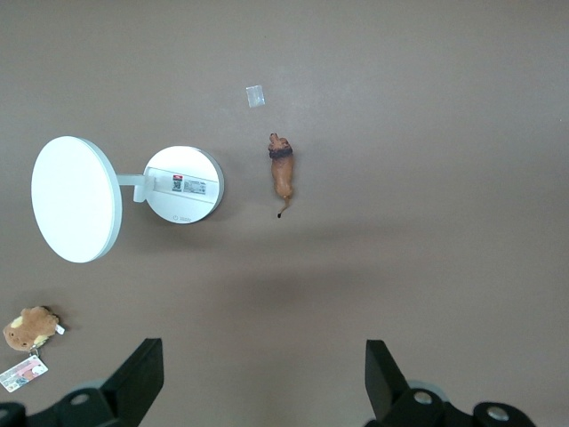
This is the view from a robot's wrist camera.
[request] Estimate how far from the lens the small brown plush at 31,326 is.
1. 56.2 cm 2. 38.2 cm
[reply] 1
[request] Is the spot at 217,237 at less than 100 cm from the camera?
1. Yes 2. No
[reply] 1
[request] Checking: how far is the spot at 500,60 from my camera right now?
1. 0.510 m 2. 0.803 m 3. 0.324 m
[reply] 1
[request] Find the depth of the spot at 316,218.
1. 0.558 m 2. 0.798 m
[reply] 1
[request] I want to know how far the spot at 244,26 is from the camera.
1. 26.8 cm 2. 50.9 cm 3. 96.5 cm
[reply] 2
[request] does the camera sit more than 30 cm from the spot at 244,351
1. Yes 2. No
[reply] 1
